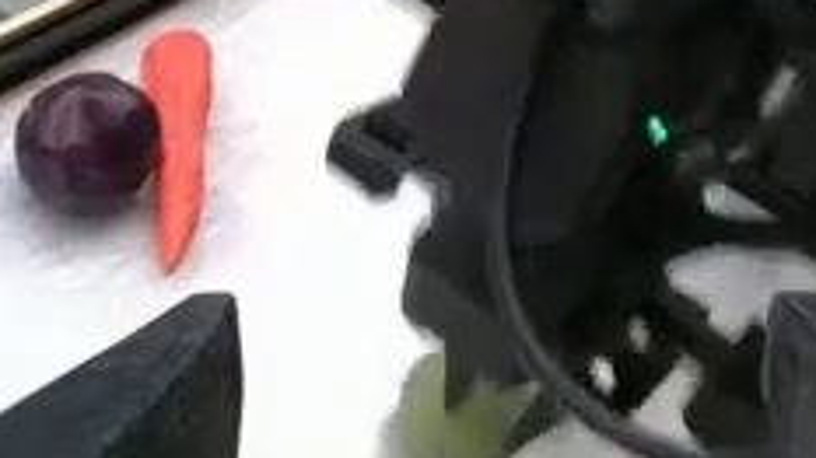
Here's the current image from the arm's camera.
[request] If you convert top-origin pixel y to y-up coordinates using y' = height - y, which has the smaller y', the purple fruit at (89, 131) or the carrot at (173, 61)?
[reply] the purple fruit
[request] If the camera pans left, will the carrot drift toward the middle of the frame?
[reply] yes
